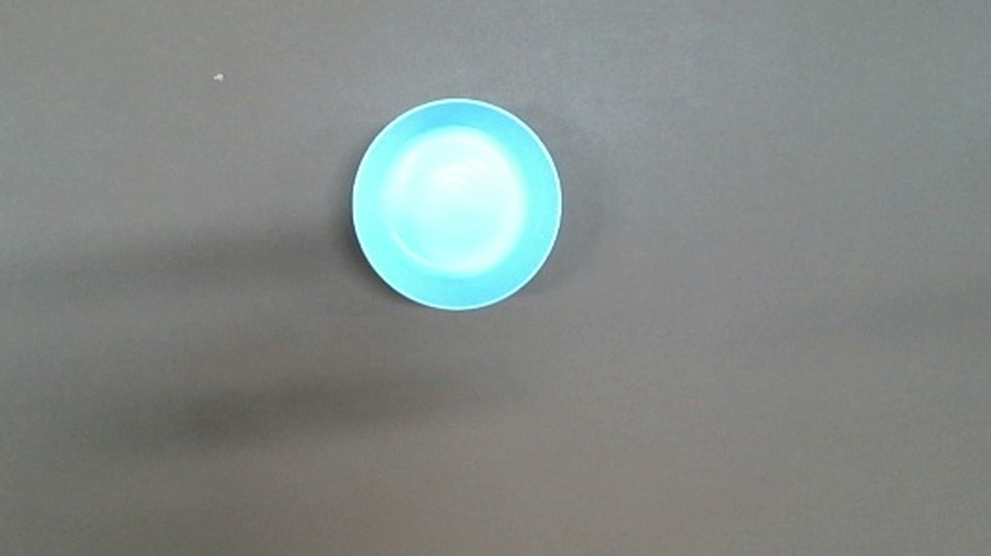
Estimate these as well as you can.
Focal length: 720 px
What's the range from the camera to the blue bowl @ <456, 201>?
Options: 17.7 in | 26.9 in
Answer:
17.7 in
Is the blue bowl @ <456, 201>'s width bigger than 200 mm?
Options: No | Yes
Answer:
No
